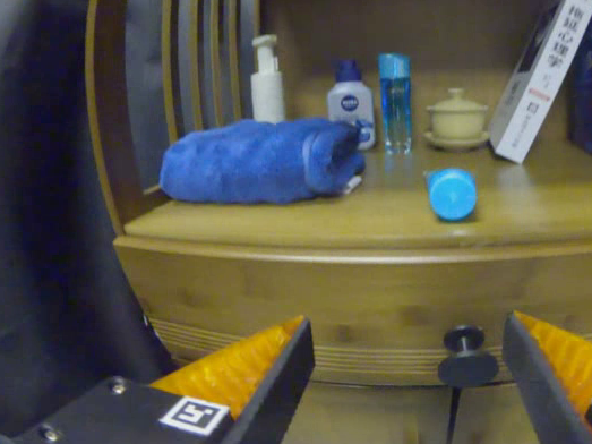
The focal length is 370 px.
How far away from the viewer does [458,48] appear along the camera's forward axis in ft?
1.433

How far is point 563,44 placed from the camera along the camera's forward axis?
10.13 inches

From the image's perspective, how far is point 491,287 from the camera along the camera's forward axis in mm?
195

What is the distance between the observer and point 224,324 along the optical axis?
0.904ft

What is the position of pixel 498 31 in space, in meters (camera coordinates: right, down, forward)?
(0.271, -0.314, 0.403)

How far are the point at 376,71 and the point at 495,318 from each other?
43.5cm

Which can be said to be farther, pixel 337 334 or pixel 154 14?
pixel 154 14

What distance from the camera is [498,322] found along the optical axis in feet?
0.669

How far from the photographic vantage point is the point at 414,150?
0.445 m

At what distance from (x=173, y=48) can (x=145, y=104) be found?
38.0cm

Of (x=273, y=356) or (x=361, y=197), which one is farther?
(x=361, y=197)

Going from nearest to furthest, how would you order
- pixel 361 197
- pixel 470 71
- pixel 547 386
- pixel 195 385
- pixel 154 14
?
pixel 547 386, pixel 195 385, pixel 361 197, pixel 470 71, pixel 154 14

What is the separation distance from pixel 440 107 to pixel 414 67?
0.126 meters

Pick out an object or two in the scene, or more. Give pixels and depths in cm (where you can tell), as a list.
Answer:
- folded blue towel [262,162]: 29.4 cm
- dark round drawer knob [466,356]
- saucer [457,145]: 39.5 cm
- bamboo cabinet [114,44]: 25.9 cm
- white pump bottle [265,80]: 46.4 cm
- clear blue bottle [393,101]

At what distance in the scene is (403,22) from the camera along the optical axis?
449 millimetres

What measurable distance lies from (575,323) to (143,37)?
2.724ft

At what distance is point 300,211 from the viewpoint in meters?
0.288

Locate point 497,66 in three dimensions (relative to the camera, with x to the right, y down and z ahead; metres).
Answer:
(0.276, -0.256, 0.426)
